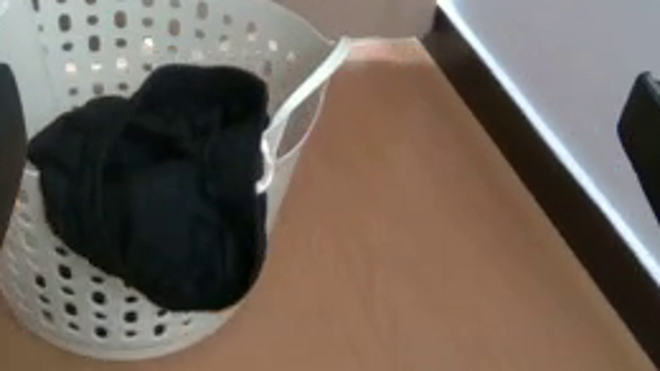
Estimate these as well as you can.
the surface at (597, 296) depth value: 111.0 cm
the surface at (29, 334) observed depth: 90.8 cm
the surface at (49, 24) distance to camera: 93.3 cm
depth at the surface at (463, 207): 119.3 cm
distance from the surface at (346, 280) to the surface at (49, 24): 48.2 cm
